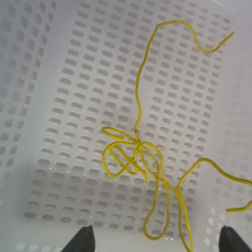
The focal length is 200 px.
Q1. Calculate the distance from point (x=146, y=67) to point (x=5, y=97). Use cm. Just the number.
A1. 13.0

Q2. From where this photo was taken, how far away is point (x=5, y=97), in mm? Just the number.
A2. 170

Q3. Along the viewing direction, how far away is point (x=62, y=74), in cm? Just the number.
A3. 21.3

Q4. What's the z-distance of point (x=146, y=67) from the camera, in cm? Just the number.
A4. 22.3

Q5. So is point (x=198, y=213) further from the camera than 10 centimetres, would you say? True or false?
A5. True

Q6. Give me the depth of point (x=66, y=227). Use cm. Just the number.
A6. 21.4

